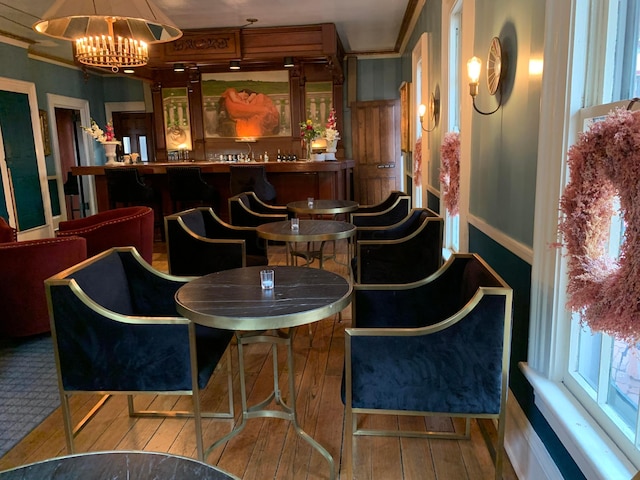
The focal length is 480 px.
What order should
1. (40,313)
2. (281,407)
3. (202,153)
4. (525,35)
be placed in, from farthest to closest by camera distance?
1. (202,153)
2. (40,313)
3. (281,407)
4. (525,35)

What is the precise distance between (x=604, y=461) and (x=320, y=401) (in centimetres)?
147

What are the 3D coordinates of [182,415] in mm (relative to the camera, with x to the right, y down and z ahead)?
(-686, 875, 2381)

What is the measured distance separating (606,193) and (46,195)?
8.10m

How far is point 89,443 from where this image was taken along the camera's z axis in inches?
86.5

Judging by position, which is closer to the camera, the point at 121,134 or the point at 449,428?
the point at 449,428

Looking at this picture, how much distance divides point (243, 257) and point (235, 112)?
19.5 ft

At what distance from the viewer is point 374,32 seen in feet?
22.4

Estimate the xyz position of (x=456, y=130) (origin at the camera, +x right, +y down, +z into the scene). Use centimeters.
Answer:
(110, -88, 386)

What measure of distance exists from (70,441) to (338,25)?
5921mm

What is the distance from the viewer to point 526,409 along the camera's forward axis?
1.93 meters

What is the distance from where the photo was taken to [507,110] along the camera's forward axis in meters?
2.20

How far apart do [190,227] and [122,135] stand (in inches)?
274

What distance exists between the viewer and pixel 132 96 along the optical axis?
30.4 ft

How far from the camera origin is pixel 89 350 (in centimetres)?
189

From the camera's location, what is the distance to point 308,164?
5.81 metres

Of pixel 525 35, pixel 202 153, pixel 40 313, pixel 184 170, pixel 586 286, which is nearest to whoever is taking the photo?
pixel 586 286

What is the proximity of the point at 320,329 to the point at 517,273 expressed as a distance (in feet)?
5.60

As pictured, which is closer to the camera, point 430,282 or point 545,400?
point 545,400

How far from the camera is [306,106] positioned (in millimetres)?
8359

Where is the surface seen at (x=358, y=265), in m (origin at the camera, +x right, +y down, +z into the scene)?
(0.25, 0.16, 3.06)

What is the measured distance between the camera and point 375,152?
819cm

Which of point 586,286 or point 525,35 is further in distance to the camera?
point 525,35
